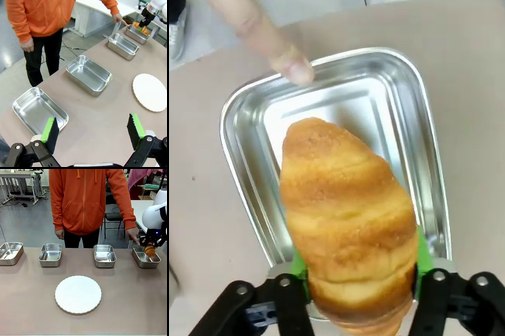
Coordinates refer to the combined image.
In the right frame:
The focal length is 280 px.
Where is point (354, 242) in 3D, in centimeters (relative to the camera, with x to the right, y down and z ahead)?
(0.6, 2.8, 10.1)

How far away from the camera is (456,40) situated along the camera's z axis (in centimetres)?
19.5

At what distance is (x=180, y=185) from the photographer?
22.8cm

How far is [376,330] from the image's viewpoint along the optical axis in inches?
4.34

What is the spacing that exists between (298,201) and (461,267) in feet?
0.74

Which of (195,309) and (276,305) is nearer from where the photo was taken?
(276,305)

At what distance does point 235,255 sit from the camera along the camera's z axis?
24.9 cm

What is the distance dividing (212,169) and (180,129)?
1.77 inches

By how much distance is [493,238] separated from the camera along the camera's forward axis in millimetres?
248

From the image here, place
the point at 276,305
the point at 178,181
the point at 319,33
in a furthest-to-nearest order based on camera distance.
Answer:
the point at 178,181
the point at 319,33
the point at 276,305

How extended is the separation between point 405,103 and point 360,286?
0.432ft

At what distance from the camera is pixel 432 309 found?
8.2cm

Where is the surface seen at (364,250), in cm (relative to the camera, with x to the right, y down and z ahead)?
(1.0, 3.1, 10.1)

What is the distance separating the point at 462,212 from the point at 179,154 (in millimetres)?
261

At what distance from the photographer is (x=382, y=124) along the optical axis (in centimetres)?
21.3

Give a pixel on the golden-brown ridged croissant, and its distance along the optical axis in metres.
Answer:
(346, 219), 0.102 metres

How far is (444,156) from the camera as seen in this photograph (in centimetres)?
22.3

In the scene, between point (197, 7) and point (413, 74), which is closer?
point (413, 74)
